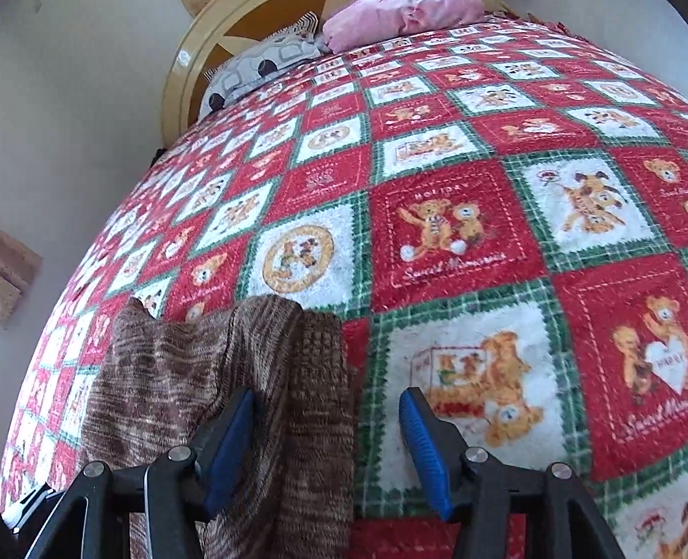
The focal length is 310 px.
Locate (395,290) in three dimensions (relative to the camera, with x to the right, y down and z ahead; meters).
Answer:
(0.025, 0.005, 0.152)

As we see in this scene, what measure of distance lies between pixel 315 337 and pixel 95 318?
0.36 m

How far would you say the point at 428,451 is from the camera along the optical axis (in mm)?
77

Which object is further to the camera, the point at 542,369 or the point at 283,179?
the point at 283,179

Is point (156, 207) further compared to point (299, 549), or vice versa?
point (156, 207)

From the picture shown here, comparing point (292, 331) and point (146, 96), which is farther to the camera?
point (146, 96)

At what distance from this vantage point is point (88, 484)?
0.04 metres

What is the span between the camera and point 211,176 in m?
0.42

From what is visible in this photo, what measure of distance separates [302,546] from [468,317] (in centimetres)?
11.5

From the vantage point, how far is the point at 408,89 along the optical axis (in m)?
0.34

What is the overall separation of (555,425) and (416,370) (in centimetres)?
6.3

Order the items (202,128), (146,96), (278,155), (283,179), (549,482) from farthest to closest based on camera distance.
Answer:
(146,96), (202,128), (278,155), (283,179), (549,482)

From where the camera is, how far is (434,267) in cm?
15.1

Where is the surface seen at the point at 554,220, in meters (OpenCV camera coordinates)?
(0.115, -0.036, 0.138)

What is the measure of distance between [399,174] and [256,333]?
0.15 m

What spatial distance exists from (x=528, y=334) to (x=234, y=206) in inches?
11.31

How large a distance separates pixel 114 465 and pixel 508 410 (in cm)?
19.8

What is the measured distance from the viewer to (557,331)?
0.343ft

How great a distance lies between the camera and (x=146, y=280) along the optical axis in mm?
289

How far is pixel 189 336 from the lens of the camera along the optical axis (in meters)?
0.14

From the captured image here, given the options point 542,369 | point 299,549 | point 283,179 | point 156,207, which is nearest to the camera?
point 299,549

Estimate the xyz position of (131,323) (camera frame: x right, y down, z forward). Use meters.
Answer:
(-0.140, 0.026, 0.167)

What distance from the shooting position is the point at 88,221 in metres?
1.33
